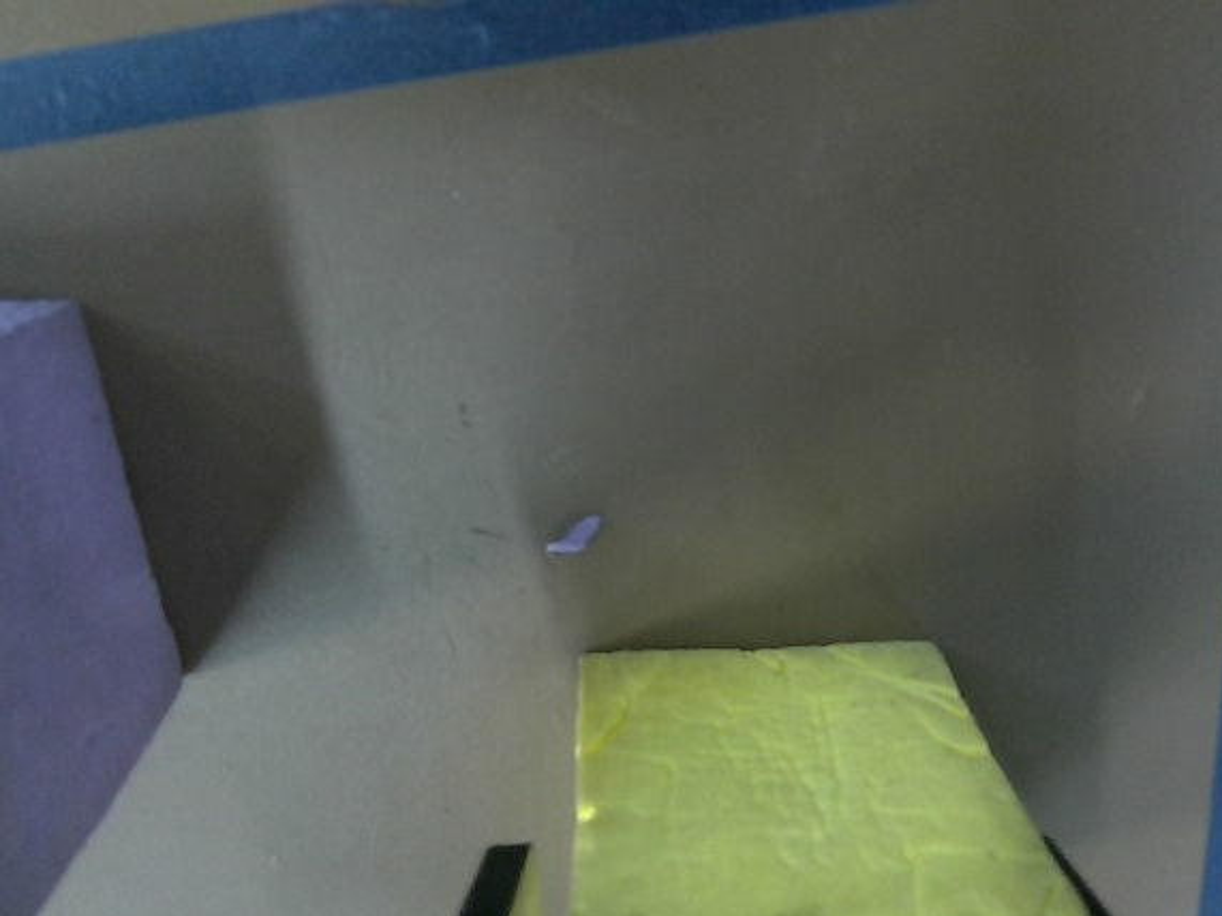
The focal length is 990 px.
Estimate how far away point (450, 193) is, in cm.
13.2
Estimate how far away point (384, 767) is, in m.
0.169
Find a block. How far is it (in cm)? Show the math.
Position in the image: (805, 837)
Edge pixels: (576, 834), (1039, 834)
Size in the image = 1039 - 576 = 463 px
True size ≈ 5.7 cm
Depth = focal length × true size / size in the image = 990 × 5.7 / 463 = 12.2 cm
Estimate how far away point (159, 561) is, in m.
0.150
